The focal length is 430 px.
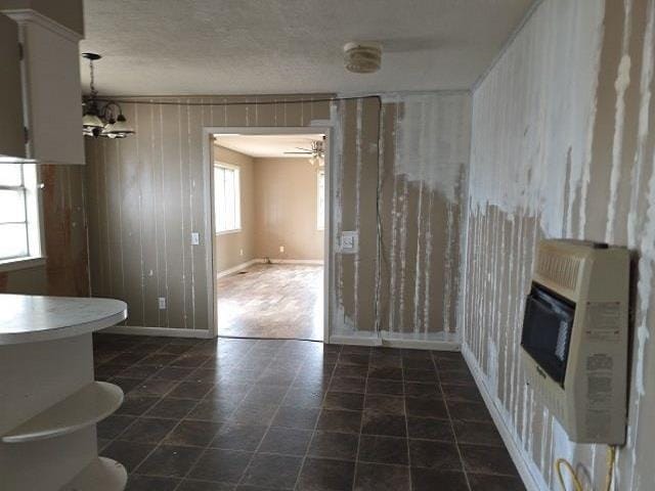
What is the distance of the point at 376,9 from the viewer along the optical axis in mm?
2395

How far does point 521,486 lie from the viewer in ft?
7.40

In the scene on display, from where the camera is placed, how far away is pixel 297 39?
285cm

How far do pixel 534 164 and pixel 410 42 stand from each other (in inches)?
48.9

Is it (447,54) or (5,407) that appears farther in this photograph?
(447,54)

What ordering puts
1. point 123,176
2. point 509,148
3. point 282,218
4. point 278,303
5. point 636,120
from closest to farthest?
point 636,120 → point 509,148 → point 123,176 → point 278,303 → point 282,218

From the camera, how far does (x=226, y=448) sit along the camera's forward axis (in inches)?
102

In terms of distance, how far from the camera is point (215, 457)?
8.18 ft

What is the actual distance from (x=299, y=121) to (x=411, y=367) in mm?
2602

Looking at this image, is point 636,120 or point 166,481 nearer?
point 636,120

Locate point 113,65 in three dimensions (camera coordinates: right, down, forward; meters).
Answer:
(-1.73, -1.45, 3.47)

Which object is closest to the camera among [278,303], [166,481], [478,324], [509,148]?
[166,481]

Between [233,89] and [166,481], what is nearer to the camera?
[166,481]

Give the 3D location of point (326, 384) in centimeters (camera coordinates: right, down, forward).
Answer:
(0, 112, 349)

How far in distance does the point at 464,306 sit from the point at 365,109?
215cm

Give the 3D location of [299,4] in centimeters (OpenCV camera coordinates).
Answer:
(-15, -132, 235)

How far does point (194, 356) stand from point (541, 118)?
3475 millimetres

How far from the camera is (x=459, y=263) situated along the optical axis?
4.27m

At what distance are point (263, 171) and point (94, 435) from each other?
27.3ft

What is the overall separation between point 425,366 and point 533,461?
5.64 feet

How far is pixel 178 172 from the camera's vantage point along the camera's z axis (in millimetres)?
4527

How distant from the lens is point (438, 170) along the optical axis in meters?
4.18

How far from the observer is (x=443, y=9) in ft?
7.82
